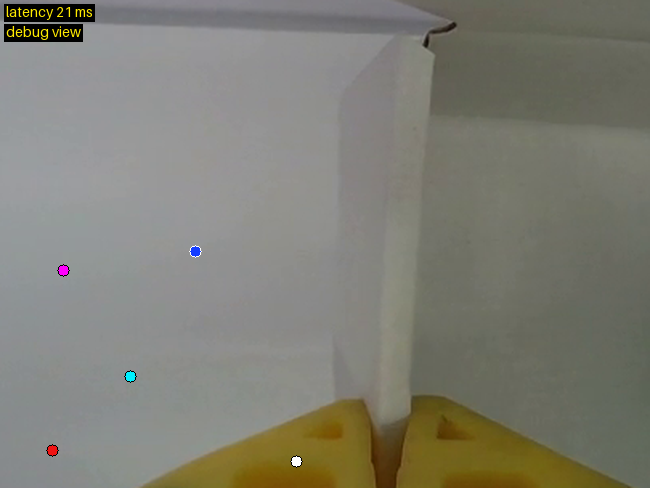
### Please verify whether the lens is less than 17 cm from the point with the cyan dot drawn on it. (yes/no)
No.

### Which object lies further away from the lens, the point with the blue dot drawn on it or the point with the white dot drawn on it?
The point with the blue dot drawn on it.

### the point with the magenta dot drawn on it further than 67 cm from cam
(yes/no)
No.

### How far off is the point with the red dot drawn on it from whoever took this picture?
31.6 cm.

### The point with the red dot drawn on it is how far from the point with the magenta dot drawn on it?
10.0 cm.

